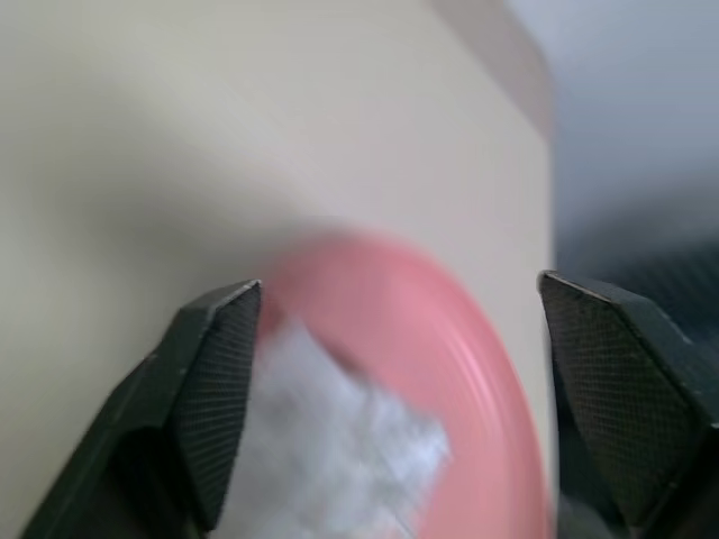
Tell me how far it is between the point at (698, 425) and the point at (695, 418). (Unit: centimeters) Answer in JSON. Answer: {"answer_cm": 0.1}
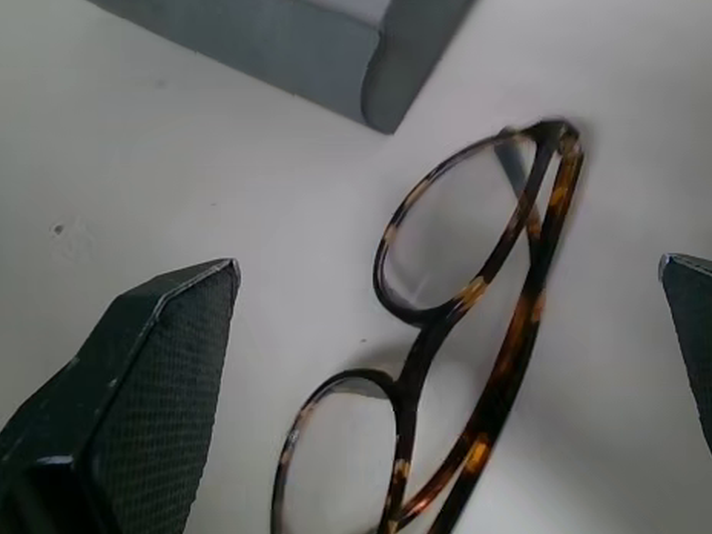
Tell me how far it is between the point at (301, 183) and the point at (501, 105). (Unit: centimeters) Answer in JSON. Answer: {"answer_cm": 6.0}
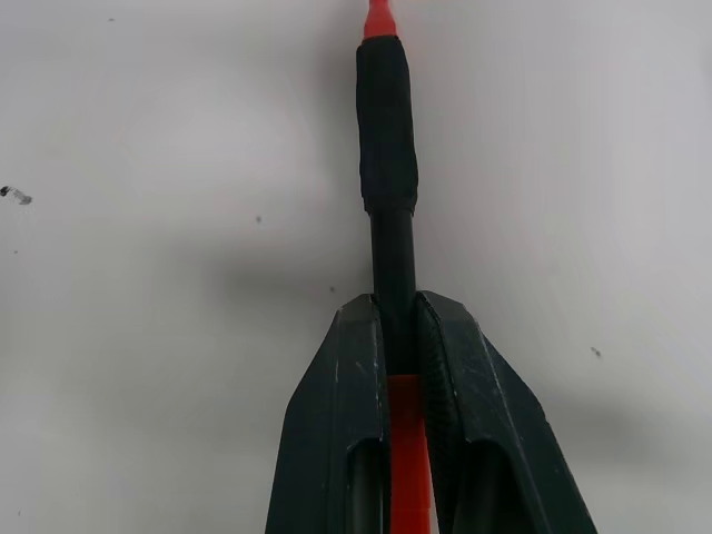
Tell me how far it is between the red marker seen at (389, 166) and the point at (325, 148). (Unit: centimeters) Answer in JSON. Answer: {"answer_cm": 2.1}
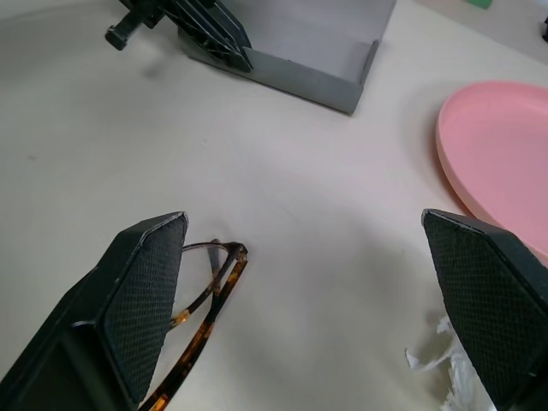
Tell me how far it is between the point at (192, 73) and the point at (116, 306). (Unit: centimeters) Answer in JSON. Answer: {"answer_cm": 25.4}
